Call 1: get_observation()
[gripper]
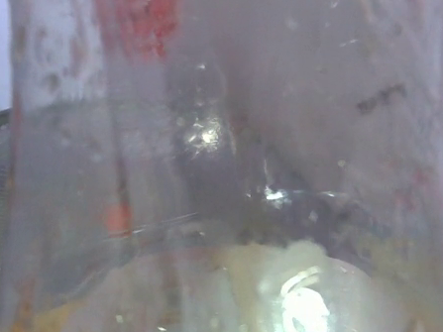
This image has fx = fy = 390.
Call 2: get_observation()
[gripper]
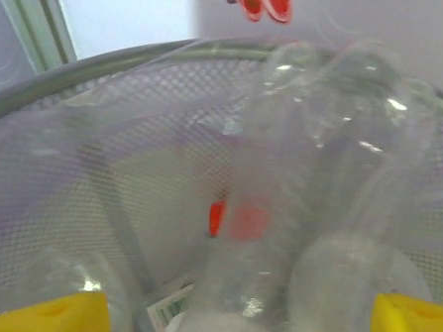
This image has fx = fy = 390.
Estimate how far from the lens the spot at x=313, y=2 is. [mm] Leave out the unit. 288
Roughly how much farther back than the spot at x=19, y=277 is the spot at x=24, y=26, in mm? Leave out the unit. 217
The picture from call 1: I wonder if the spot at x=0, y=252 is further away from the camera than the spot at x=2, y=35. No.
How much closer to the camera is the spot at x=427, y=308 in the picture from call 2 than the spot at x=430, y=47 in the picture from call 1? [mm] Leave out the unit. 256
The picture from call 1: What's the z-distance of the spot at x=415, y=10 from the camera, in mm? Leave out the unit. 314
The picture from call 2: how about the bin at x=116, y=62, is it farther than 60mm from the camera Yes.
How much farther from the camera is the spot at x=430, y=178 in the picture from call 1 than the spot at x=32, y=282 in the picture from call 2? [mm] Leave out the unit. 276
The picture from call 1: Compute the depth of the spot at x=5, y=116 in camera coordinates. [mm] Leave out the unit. 216
